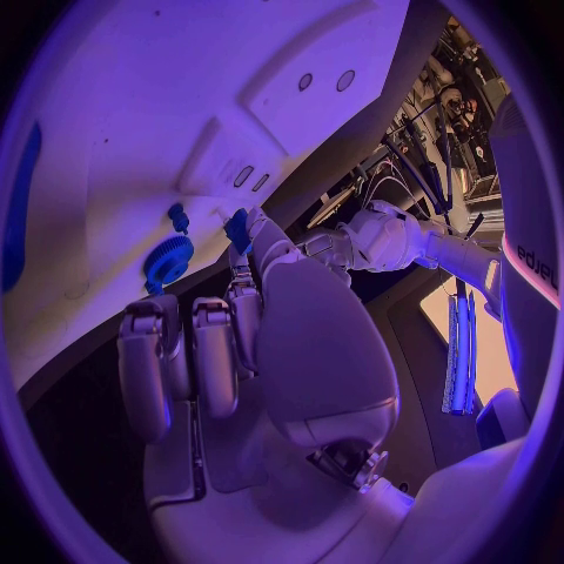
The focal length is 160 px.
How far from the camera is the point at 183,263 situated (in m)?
0.157

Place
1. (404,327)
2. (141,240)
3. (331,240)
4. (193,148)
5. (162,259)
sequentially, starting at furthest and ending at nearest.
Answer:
(404,327) > (331,240) > (162,259) > (141,240) > (193,148)

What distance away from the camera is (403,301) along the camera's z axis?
2.222 metres

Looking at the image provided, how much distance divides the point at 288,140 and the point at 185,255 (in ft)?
0.482

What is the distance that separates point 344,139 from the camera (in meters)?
0.236

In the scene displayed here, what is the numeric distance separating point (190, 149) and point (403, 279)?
12.115ft

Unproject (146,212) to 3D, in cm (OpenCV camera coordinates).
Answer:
(-9.5, -4.1, 8.7)

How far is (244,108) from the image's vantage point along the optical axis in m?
0.079

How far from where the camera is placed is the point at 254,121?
0.093 metres

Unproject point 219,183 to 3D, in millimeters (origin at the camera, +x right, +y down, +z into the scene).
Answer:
(-50, -67, 119)

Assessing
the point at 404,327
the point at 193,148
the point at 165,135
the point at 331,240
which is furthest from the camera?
the point at 404,327

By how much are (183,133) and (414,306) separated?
2945 millimetres

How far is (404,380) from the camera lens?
4.164ft

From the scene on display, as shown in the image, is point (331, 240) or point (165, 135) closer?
point (165, 135)

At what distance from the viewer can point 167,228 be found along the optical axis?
0.403 ft

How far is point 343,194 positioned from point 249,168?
4.889 feet

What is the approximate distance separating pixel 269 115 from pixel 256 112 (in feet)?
0.044

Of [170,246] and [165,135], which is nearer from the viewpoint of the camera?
[165,135]

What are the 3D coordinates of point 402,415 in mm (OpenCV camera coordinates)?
(1182, 1015, 1009)

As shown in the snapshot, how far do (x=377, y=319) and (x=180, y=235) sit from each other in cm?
291.6

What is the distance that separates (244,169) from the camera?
0.128 m

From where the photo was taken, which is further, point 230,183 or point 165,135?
point 230,183

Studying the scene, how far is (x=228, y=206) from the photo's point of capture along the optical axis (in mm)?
176
